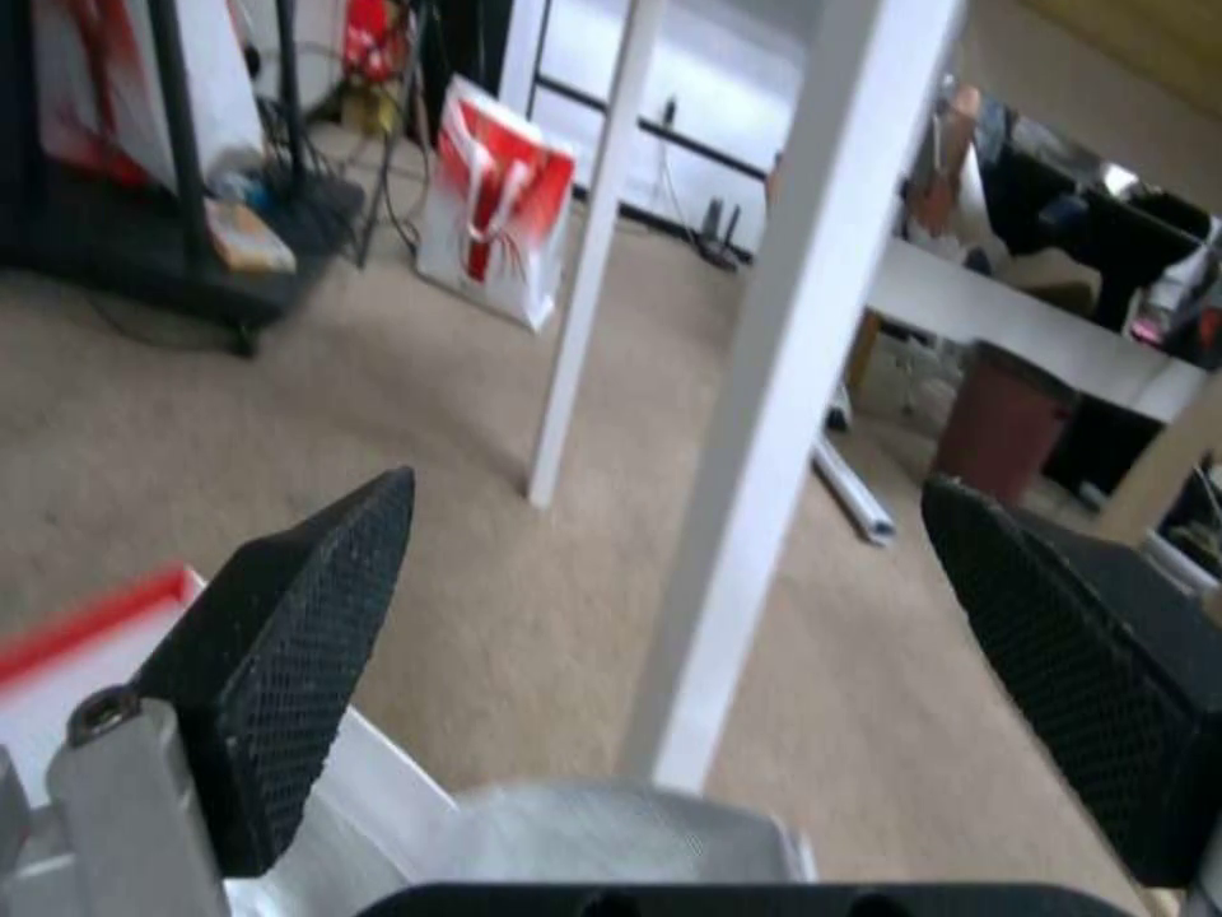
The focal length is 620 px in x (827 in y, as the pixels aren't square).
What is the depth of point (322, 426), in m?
0.821
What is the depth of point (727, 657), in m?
0.252
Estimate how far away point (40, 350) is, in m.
0.738
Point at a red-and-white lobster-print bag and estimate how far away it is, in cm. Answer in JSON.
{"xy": [503, 180], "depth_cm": 124.9}
